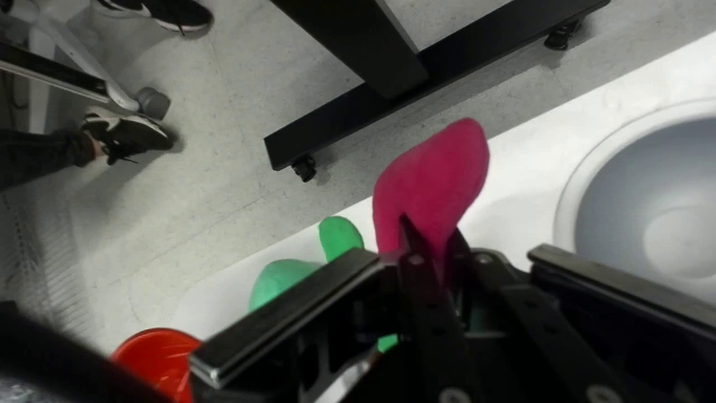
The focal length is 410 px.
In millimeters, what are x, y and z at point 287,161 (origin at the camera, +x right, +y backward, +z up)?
(-129, -750, 75)

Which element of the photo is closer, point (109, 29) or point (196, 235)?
point (196, 235)

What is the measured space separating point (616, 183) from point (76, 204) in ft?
4.262

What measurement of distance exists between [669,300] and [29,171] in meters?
1.182

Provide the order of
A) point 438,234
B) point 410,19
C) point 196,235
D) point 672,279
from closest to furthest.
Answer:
point 438,234
point 672,279
point 410,19
point 196,235

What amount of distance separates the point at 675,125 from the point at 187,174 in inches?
37.29

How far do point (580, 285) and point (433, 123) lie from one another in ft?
2.150

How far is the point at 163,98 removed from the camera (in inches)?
40.24

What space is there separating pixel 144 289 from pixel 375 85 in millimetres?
781

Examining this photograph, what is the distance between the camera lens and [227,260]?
908 mm

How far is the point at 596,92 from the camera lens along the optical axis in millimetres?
262

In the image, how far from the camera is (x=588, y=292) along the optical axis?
0.109 metres

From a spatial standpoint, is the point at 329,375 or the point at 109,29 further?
the point at 109,29

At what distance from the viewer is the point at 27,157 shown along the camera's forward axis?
0.922 m

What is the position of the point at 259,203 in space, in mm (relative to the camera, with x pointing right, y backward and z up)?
(-211, -885, -2)

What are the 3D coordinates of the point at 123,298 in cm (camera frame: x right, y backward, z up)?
(-59.1, -103.6, -24.1)

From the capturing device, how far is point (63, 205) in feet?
3.841

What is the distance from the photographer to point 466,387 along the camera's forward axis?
72mm

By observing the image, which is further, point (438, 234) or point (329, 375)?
point (438, 234)

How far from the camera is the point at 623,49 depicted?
626 millimetres

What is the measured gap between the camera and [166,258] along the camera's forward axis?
0.985 metres

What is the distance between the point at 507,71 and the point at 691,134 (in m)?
0.492

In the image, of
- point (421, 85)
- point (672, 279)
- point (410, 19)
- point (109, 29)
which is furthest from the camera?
point (109, 29)
